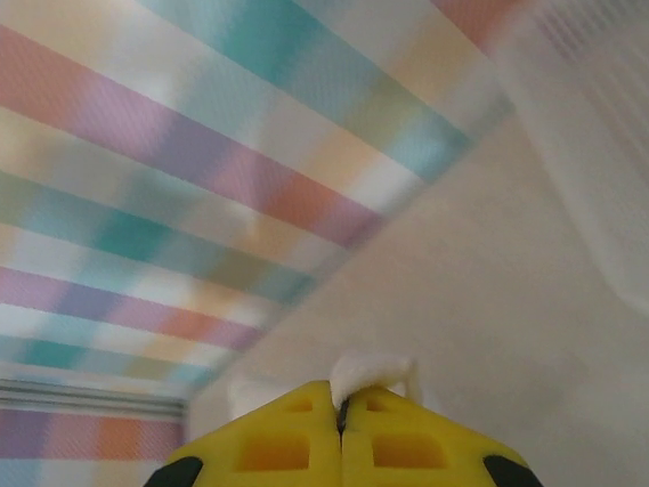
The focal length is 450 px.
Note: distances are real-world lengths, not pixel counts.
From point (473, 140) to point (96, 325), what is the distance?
682 millimetres

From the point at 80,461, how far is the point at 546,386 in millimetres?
854

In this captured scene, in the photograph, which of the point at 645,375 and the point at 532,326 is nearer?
the point at 645,375

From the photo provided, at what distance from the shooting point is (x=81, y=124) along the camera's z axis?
502 millimetres

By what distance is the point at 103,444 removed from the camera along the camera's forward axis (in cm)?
90.6

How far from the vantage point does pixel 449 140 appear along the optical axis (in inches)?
24.48

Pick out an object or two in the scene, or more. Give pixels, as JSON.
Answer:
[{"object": "shirt", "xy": [372, 367]}]

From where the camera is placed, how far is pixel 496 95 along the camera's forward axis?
57.9cm

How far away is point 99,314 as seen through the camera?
75.6 cm

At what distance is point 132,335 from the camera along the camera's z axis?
82.2 cm

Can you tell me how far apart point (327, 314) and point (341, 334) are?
0.052 metres

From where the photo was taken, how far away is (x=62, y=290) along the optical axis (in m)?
0.694

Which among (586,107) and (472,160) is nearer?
(586,107)

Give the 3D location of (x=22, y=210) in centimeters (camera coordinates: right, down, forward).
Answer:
(-38.4, -4.2, 57.2)

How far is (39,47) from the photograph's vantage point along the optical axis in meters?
0.434

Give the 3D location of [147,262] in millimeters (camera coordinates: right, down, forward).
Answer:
(-270, 30, 689)

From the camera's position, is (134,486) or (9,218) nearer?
(9,218)

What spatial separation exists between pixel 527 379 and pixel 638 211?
19.1cm
